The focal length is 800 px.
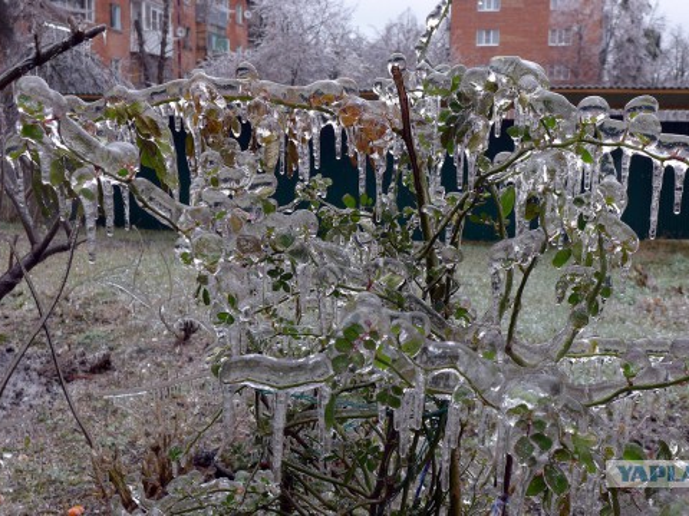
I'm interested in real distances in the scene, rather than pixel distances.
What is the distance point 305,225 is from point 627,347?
0.55m

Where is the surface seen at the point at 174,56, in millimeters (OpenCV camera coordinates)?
(-5611, -6671, 26775)

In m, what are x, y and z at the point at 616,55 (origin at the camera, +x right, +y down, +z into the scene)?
(9.51, -7.10, 27.42)

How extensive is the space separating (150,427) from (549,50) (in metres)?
27.8

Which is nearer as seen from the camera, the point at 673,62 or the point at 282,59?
the point at 282,59

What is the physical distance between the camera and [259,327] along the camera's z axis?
1519mm

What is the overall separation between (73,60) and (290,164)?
46.7 ft

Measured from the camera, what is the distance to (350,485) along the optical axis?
1579 millimetres

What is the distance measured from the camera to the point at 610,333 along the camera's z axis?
584 cm

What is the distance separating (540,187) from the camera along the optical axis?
119cm

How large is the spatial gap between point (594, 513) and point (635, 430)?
1.87 metres

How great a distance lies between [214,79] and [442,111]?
393 mm

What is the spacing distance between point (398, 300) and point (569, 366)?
491 mm

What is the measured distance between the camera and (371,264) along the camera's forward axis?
52.3 inches

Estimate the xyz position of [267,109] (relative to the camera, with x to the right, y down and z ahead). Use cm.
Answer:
(-13, -26, 139)

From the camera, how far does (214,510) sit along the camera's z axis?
169 centimetres

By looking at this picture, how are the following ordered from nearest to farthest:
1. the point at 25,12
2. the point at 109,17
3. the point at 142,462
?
the point at 142,462 → the point at 25,12 → the point at 109,17

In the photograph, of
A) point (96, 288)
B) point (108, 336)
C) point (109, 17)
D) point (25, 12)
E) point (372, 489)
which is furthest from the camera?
point (109, 17)

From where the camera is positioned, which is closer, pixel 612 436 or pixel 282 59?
pixel 612 436

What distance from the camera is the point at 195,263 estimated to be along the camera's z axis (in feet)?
4.16

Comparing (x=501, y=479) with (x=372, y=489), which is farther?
(x=372, y=489)

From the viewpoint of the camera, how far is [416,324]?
3.34ft

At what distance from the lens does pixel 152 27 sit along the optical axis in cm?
2716
